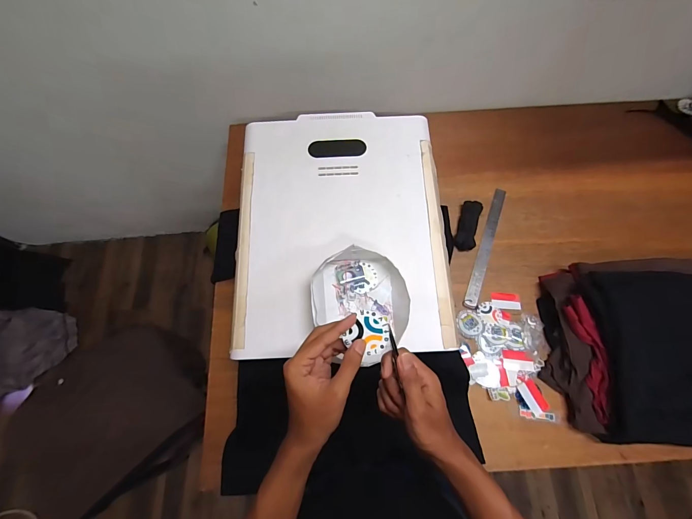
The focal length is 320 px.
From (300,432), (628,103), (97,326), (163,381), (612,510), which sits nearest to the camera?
(300,432)

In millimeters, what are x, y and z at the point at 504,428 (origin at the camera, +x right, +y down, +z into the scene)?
(328, 349, 668)

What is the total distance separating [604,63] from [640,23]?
10.0 centimetres

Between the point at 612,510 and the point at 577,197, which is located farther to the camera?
the point at 612,510

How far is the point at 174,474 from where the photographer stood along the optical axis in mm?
1309

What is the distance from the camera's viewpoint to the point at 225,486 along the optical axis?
24.40 inches

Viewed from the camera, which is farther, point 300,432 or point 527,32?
point 527,32

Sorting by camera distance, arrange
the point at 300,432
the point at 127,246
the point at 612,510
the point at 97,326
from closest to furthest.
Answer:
the point at 300,432
the point at 612,510
the point at 97,326
the point at 127,246

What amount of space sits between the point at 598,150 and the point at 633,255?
303 mm

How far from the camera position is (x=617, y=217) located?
79.9 cm

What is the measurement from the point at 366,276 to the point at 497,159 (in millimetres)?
571

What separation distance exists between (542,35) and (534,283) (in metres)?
0.667

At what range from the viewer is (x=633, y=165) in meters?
0.858

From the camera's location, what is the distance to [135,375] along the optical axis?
101.4cm

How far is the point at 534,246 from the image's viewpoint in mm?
787

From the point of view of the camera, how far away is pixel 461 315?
0.738 metres

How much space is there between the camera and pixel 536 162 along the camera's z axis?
2.897ft

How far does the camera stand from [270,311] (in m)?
0.586

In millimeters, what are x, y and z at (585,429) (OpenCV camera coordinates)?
(472, 337, 638)

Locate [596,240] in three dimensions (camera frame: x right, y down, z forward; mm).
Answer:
(603, -46, 779)

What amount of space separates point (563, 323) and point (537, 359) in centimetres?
9.4

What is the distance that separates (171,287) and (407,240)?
55.56 inches

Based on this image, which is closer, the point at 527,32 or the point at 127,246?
the point at 527,32
